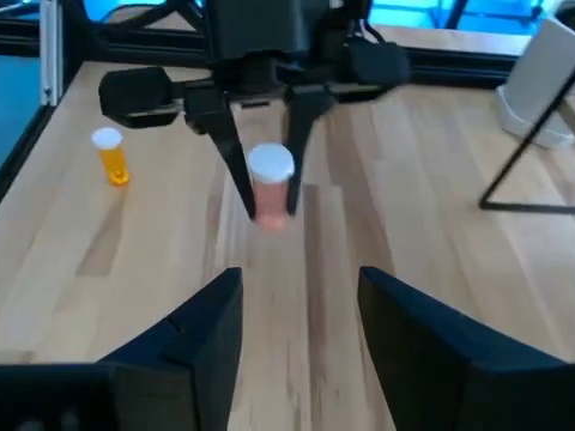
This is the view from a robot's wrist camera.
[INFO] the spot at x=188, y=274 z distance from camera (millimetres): 358
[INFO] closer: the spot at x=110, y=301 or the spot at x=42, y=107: spot at x=110, y=301
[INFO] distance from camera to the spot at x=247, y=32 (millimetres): 197
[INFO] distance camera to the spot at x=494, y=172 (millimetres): 488
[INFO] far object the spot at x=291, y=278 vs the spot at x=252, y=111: spot at x=252, y=111
